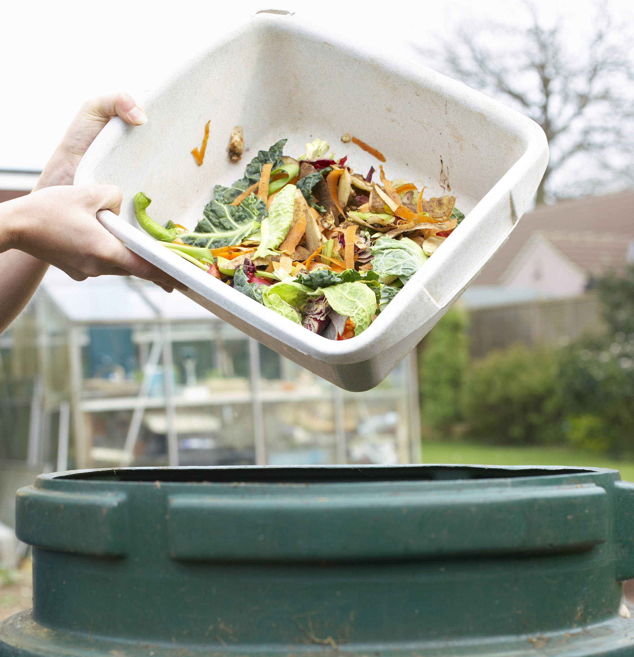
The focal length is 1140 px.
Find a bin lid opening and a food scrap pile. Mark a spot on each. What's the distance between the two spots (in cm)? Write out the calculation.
Bin lid opening: pixel (319, 473), depth ≈ 106.7 cm
Food scrap pile: pixel (313, 234), depth ≈ 102.7 cm
Difference in the image plane ≈ 22.1 cm
Depth difference = 106.7 - 102.7 = 4.0 cm
Distance = √(difference in the image plane² + depth difference²) = √(22.1² + 4.0²) = 22.5 cm
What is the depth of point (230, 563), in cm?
76.8
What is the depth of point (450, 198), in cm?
103.7
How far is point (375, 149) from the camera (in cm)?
110.1
